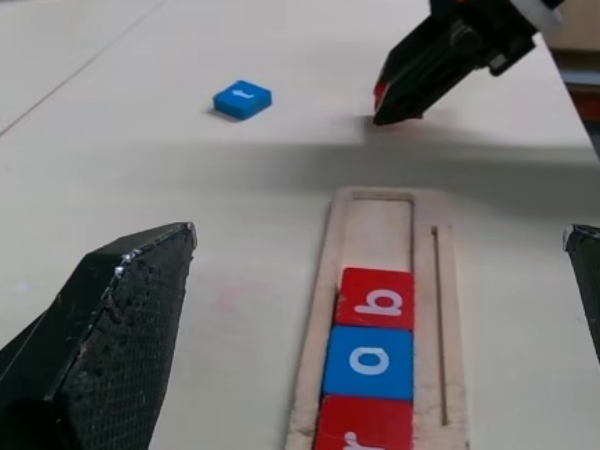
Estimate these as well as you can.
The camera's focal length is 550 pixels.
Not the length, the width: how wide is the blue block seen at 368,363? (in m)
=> It measures about 0.030 m.
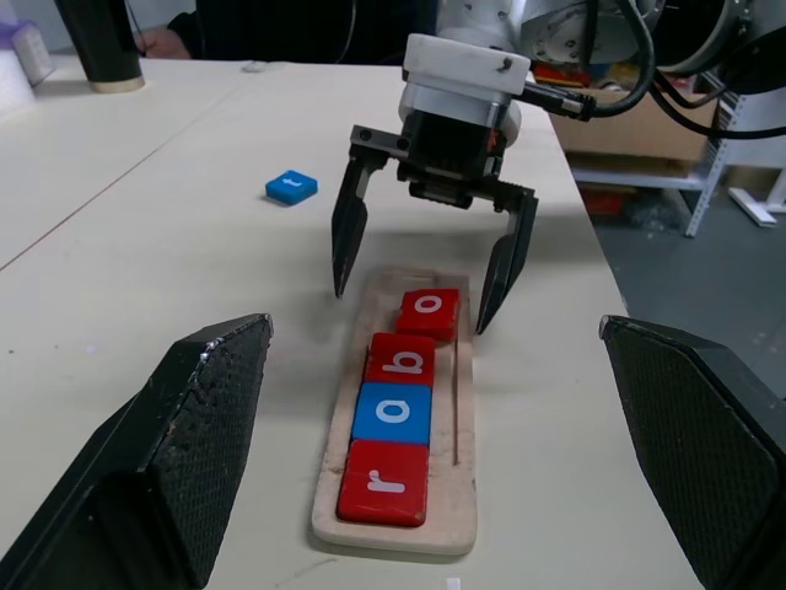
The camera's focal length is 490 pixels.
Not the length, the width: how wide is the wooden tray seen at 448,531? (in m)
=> It measures about 0.065 m.
